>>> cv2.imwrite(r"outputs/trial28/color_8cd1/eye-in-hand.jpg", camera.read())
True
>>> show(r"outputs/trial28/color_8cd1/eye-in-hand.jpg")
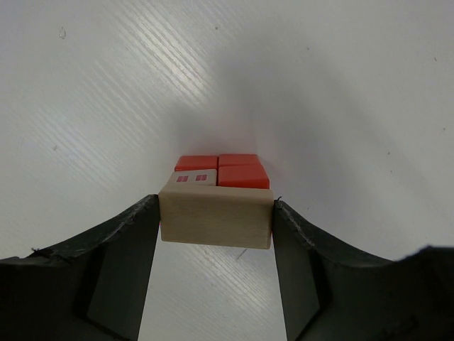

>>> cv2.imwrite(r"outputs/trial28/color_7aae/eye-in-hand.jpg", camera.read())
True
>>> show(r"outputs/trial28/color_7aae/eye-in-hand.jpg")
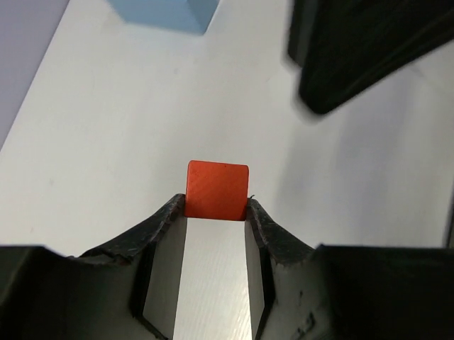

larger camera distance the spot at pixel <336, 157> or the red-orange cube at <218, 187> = The spot at pixel <336, 157>
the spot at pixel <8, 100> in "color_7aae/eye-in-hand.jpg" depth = 49.1cm
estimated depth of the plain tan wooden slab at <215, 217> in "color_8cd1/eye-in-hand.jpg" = 14.6cm
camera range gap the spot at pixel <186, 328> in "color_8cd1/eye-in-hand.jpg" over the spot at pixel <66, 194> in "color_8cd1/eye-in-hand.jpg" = 4.7cm
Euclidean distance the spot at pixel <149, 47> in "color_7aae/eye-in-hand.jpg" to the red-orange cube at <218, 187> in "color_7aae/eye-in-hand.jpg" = 41.6cm
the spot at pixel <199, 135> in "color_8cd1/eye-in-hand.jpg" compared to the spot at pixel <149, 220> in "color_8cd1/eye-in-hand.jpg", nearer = The spot at pixel <149, 220> in "color_8cd1/eye-in-hand.jpg"
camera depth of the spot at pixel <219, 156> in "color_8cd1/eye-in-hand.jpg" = 21.2cm
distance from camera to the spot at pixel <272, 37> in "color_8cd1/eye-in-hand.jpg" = 19.1cm
